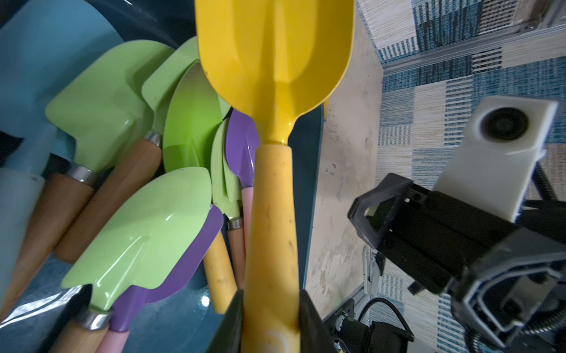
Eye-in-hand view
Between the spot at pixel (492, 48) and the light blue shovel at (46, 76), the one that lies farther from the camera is the spot at pixel (492, 48).
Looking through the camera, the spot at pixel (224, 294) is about 6.9 inches away.
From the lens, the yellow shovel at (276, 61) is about 4.6 inches away.
